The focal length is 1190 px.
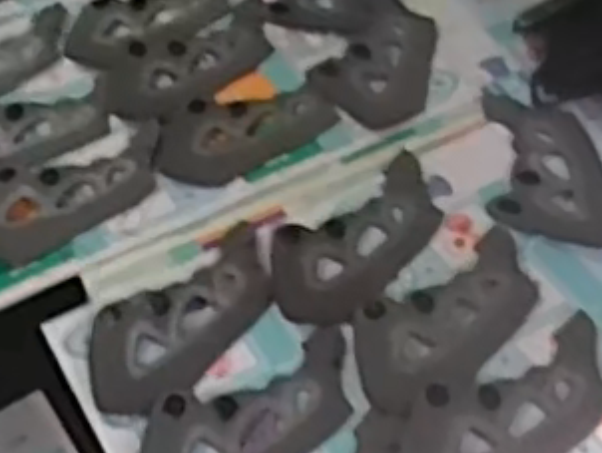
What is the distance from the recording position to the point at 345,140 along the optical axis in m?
1.214

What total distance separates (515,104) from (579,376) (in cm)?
34.9

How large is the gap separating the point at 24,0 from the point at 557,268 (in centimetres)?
73.2

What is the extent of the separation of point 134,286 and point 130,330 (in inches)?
2.38

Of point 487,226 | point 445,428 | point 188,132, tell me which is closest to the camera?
point 445,428

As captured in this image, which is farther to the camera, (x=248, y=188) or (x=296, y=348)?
(x=248, y=188)

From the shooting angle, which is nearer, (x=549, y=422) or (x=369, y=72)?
(x=549, y=422)

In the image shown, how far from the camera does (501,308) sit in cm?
103.9

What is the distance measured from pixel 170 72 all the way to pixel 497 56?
36.1cm

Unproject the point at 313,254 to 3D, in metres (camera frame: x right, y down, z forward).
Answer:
(0.012, 0.026, 1.105)

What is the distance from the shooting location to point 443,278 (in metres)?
1.069

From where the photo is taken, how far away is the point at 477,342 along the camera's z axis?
1013 millimetres

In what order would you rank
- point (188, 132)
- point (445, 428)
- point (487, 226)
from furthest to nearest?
point (188, 132) → point (487, 226) → point (445, 428)

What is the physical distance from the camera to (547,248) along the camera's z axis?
3.549ft

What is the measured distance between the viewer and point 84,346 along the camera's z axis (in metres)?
1.045

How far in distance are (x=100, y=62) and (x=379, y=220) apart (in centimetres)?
40.0

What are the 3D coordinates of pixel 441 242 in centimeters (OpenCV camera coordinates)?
(13.2, 1.5, 110.4)

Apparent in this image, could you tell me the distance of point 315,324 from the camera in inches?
41.36

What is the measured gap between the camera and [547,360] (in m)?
0.999

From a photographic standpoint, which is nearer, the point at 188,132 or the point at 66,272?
the point at 66,272

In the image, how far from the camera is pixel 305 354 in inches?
40.40

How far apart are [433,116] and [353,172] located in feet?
0.379

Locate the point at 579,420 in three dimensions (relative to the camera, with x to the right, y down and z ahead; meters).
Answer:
(0.227, 0.158, 0.953)
